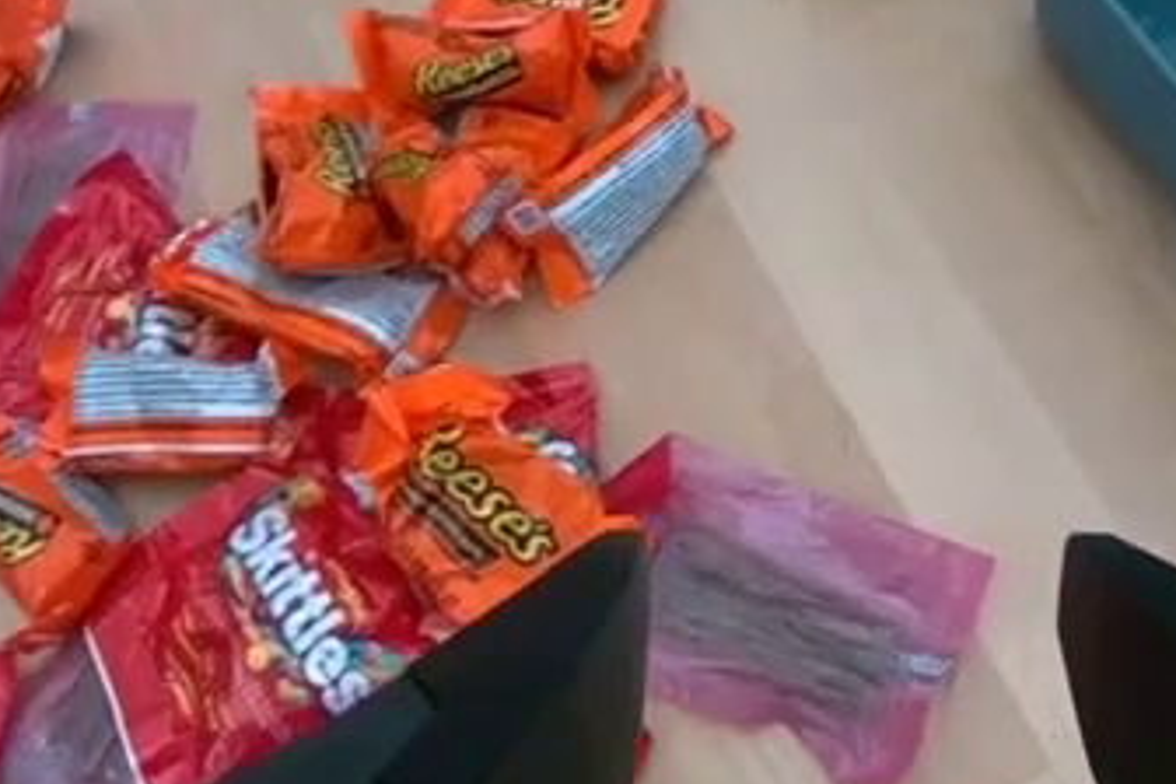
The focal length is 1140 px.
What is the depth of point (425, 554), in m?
0.260
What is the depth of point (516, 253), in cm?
31.2
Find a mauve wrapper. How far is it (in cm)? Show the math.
Position in the image: (799, 600)
Endpoints: (725, 723), (816, 492)
Size in the image = sqrt((816 - 725)^2 + (723 - 492)^2) = 248 px
True size: about 6.1 cm
Depth = focal length * true size / size in the image = 1140 * 6.1 / 248 = 28.0 cm
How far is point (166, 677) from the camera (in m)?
0.258
